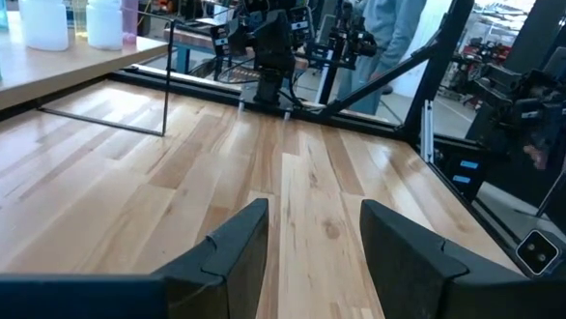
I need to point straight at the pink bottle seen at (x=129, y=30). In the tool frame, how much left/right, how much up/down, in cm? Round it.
The in-plane displacement from the gripper axis to the pink bottle seen at (x=129, y=30) amounts to 21 cm left and 8 cm up.
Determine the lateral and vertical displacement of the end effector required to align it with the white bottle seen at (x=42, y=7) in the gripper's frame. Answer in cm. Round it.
It's 23 cm left and 9 cm up in the gripper's frame.
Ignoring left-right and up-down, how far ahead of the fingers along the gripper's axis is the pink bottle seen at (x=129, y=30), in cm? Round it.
Still 32 cm.
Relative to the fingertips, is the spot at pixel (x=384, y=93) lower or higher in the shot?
In the shot, the spot at pixel (x=384, y=93) appears higher than the fingertips.
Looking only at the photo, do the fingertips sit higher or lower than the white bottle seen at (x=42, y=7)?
In the photo, the fingertips appear lower than the white bottle seen at (x=42, y=7).
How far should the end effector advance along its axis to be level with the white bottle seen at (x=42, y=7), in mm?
Still 207 mm.
